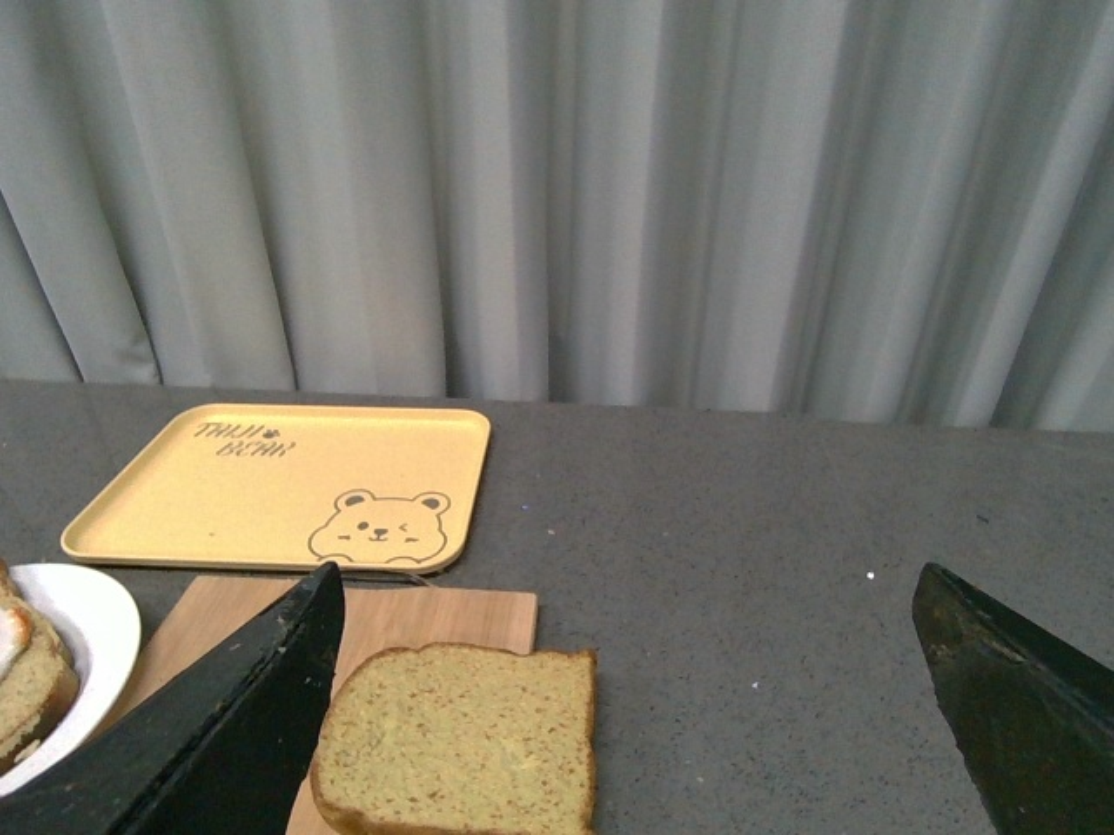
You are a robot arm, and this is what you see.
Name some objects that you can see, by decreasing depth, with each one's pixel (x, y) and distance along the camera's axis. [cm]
gray curtain: [853, 211]; 65.2 cm
yellow tray: [221, 484]; 59.7 cm
wooden cutting board: [211, 607]; 45.8 cm
white plate: [94, 614]; 43.7 cm
bread slice: [40, 684]; 38.4 cm
bread slice: [436, 738]; 36.1 cm

